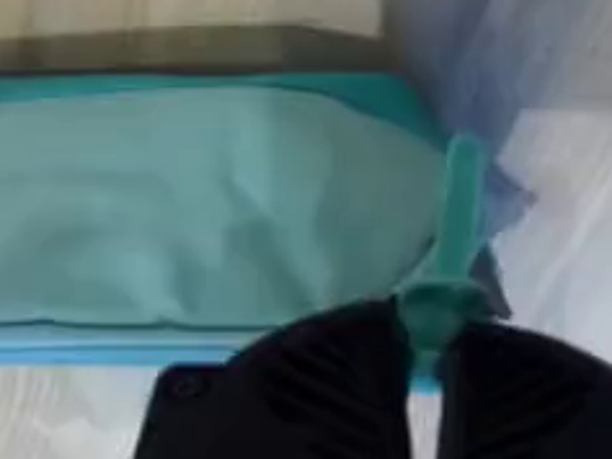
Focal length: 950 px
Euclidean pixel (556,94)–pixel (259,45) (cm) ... 9
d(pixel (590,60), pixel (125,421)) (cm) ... 24
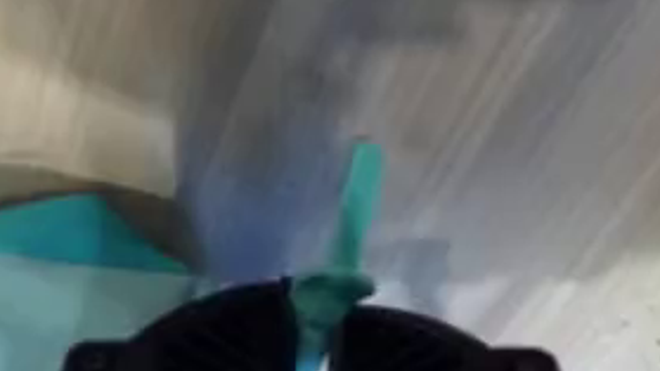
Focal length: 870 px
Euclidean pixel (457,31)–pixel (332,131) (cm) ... 4
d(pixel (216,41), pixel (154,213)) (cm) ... 5
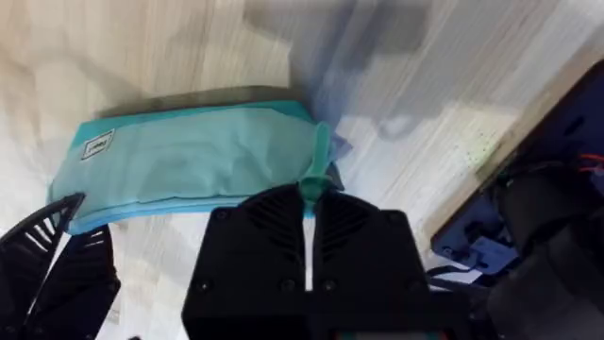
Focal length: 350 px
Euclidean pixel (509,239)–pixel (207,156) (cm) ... 26
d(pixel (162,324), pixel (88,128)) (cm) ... 34
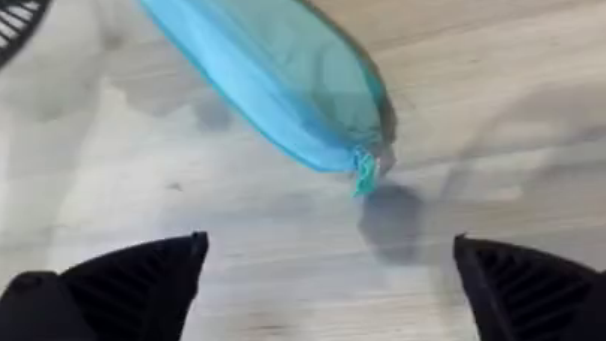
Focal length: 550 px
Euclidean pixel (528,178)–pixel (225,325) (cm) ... 26
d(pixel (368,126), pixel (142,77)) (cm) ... 21
